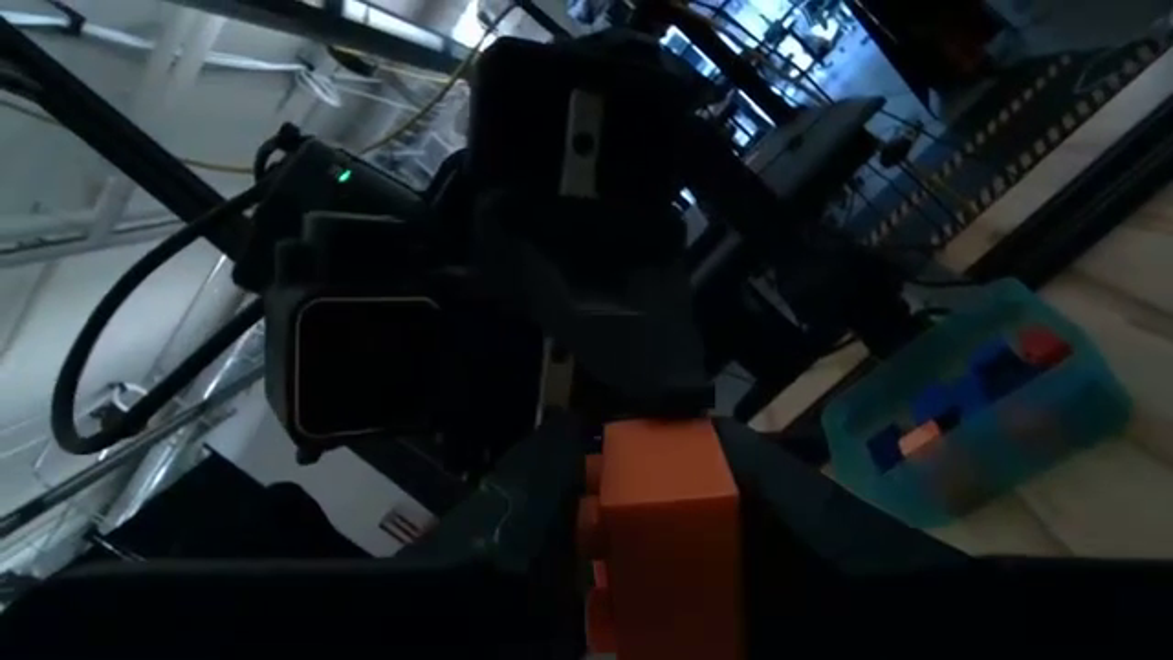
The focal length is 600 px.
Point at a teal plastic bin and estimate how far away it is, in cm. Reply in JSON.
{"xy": [1069, 409], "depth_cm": 37.5}
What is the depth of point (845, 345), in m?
0.715
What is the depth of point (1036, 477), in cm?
39.8
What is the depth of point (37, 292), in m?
2.874
